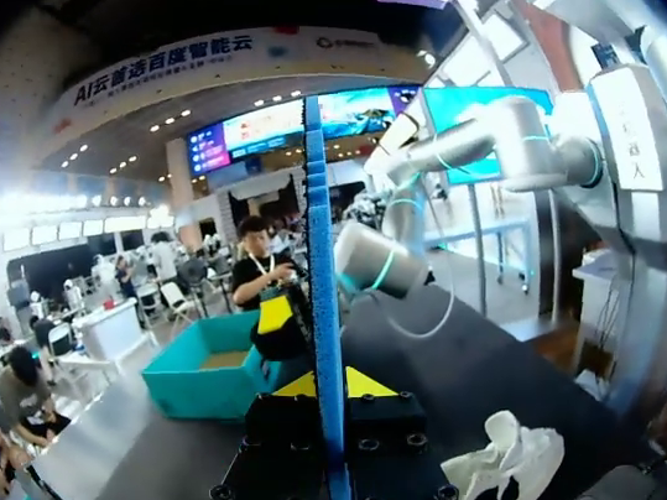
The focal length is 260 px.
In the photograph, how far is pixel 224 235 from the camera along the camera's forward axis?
5926 millimetres

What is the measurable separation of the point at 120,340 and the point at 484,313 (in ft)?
7.635

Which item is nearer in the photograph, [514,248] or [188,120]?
[514,248]

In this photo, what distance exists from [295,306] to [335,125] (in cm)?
660.0

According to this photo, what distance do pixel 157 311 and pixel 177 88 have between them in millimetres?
4532

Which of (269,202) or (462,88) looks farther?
(269,202)

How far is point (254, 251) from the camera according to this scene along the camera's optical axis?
163.3cm

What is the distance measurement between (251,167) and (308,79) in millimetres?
2600

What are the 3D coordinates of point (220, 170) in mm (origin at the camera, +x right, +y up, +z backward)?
(-2874, 2084, -6082)

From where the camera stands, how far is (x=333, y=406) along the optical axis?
6.7 cm

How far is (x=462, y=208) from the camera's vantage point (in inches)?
148.04

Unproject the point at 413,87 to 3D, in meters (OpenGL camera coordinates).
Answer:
(2.004, 4.163, -5.498)

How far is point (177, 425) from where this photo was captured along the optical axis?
1.422 ft

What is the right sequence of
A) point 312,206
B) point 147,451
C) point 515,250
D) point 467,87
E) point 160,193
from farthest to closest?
point 160,193 → point 515,250 → point 467,87 → point 147,451 → point 312,206

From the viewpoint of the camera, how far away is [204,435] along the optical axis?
0.407 m

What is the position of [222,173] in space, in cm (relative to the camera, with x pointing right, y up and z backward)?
(-284.3, 198.7, -611.1)

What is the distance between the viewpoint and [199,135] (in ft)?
19.201

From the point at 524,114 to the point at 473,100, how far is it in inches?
53.99

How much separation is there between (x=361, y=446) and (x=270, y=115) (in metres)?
6.960

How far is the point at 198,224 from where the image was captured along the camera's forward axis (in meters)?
5.847

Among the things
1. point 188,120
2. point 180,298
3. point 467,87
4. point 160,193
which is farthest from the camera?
point 160,193

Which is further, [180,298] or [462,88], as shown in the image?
[180,298]

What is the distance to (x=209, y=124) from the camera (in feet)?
19.137
